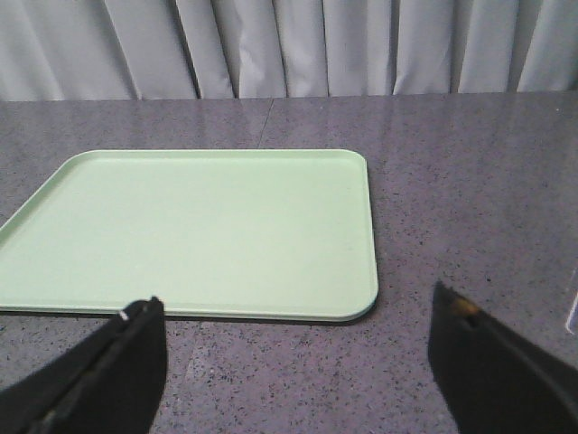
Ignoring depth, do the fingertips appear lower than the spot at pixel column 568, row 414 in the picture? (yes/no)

no

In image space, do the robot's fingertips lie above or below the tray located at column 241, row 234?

below

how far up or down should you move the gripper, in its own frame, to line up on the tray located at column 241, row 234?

down 4.3 inches

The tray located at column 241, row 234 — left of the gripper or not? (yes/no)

yes

